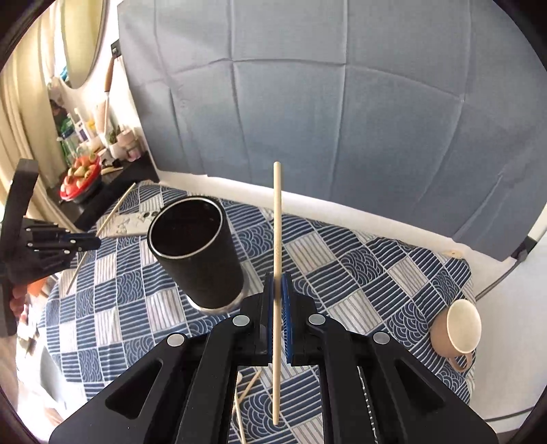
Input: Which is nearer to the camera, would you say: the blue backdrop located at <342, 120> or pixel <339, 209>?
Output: The blue backdrop located at <342, 120>.
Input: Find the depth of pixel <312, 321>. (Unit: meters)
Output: Approx. 0.077 m.
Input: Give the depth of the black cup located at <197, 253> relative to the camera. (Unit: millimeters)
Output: Approx. 212 mm.
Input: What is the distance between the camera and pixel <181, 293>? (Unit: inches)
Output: Approx. 13.6 in.
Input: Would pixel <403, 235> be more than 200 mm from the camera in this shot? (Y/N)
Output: Y.
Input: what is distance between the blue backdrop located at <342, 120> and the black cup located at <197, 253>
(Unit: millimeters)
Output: Approx. 314 mm.
